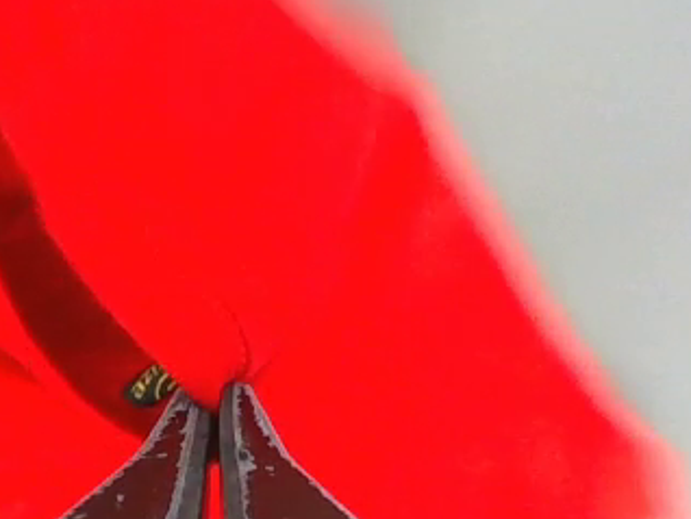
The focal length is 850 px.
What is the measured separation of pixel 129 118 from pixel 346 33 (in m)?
0.079

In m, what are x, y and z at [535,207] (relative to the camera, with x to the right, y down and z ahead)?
(0.063, -0.017, 0.297)

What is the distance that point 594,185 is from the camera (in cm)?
30.6

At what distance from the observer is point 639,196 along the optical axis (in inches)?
12.40

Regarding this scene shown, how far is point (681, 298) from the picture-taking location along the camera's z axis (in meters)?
0.334

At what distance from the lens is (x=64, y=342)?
0.211 metres

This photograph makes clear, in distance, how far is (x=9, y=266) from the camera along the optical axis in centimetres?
21.0

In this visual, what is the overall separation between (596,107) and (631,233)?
4.9cm

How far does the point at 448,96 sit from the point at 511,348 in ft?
0.284

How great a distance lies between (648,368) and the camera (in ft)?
1.098

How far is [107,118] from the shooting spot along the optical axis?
20.5 cm

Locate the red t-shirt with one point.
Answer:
[303, 148]

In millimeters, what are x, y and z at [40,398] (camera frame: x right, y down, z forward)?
(-78, 35, 209)

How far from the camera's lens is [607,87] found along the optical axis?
0.981ft

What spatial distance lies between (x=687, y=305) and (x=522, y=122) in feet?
0.344
